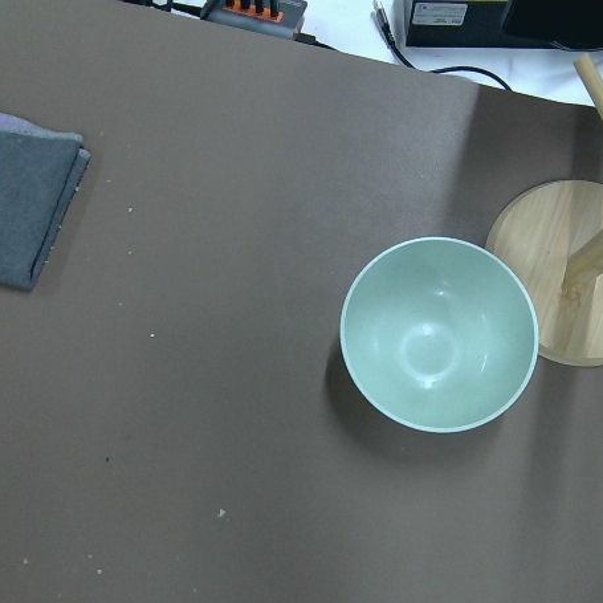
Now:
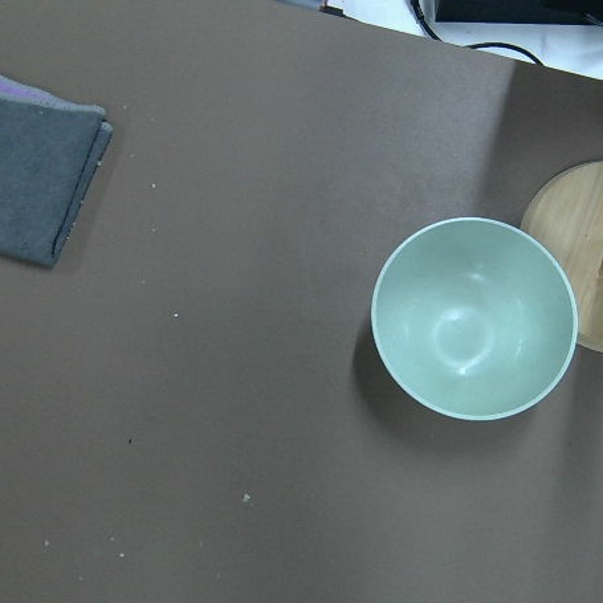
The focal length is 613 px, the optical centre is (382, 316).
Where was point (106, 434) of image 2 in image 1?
[84, 452]
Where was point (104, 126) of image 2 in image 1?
[81, 153]
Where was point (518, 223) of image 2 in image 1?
[483, 241]
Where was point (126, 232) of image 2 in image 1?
[103, 255]
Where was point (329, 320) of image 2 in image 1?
[302, 337]
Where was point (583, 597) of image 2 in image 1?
[551, 602]
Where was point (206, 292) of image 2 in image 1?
[181, 312]
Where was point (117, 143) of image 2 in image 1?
[94, 169]
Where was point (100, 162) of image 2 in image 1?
[77, 187]
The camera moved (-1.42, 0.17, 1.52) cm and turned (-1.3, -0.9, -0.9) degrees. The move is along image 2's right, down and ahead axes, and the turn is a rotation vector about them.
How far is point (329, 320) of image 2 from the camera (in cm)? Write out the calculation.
Same point in image 1: (302, 337)
Lens distortion: small
With the camera's turn undone = (302, 337) rotated by (1.3, 0.9, 0.9) degrees = (312, 322)
Parallax in x = 312 − 329 = -17 px
Pixels from centre = 312 − 382 = -70 px
Depth = (focal length × move right − pixels from centre × move ahead) ÷ parallax = (613 × (-1.42) − (-70) × 1.52) ÷ (-17) = (-870.46 − (-106.4)) ÷ (-17) = -764.06 ÷ (-17) = 44.9 cm
